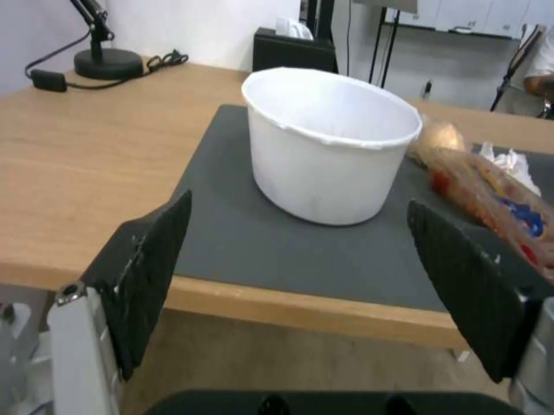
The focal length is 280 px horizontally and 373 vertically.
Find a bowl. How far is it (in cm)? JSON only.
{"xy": [329, 144], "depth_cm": 28.0}
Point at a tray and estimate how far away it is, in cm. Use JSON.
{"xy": [496, 201], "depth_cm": 36.0}
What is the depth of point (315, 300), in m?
0.260
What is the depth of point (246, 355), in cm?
108.8
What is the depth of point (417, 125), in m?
0.325
